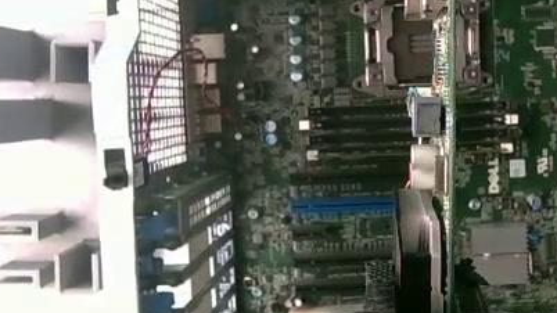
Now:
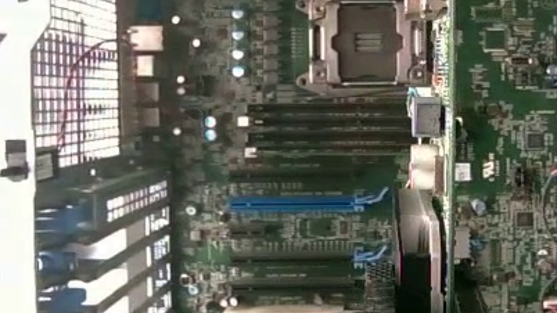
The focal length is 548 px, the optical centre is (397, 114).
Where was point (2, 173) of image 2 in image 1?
[104, 182]
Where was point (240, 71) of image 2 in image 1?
[298, 75]
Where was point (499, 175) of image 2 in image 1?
[553, 170]
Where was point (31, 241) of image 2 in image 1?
[132, 247]
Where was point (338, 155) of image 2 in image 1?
[396, 155]
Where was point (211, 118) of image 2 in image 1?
[271, 122]
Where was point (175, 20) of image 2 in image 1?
[233, 27]
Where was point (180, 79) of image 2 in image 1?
[240, 85]
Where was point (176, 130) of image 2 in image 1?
[237, 136]
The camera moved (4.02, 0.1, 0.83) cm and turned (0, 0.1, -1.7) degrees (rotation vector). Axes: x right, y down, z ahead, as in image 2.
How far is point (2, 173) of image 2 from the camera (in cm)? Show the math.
In image 1: (104, 182)
Lens distortion: too large to triangulate
Depth by eye ~ 23.9 cm
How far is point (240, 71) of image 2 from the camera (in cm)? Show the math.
In image 1: (298, 75)
Lens distortion: small
Without the rotation = (298, 75) rotated by (0, -0.1, 1.7) degrees = (298, 72)
Disparity in x = 298 - 240 = 58 px
Pixels from centre = 298 - 397 = -99 px
Depth = (focal length * move right - pixels from centre * move ahead) / disparity = (548 * 4.02 - (-99) * 0.83) / 58 = (2202.96 - (-82.17)) / 58 = 2285.13 / 58 = 39.4 cm
